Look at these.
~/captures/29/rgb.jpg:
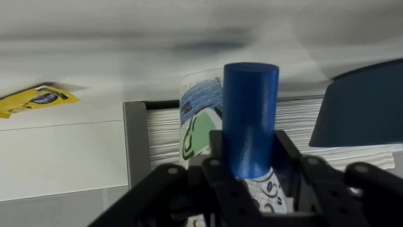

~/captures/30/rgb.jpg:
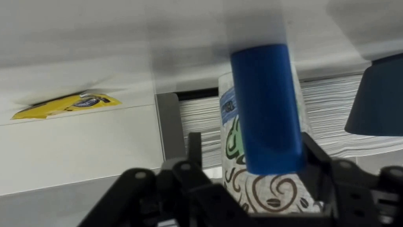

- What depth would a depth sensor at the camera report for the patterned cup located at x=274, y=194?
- The distance from the camera to the patterned cup located at x=274, y=194 is 19.0 cm.
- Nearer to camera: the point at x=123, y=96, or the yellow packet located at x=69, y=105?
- Of the yellow packet located at x=69, y=105 and the point at x=123, y=96, the one nearer the lens is the yellow packet located at x=69, y=105.
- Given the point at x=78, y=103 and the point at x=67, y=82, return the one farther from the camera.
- From the camera's viewpoint, the farther of the point at x=78, y=103 and the point at x=67, y=82 is the point at x=78, y=103.
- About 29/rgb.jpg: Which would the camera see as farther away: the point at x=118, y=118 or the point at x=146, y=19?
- When the point at x=118, y=118 and the point at x=146, y=19 are compared by camera distance, the farther is the point at x=118, y=118.
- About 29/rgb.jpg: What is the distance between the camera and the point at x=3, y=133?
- The point at x=3, y=133 appears at a camera distance of 40.7 cm.
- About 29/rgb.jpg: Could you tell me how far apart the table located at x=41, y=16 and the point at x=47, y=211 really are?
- The distance separating the table located at x=41, y=16 and the point at x=47, y=211 is roughly 38.8 cm.
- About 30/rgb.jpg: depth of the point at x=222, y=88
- Along the camera's viewing axis, the point at x=222, y=88 is 22.1 cm out.
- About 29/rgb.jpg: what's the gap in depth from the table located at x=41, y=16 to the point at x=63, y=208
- Along the optical axis, the point at x=63, y=208 lies beyond the table located at x=41, y=16 by 31.1 cm.
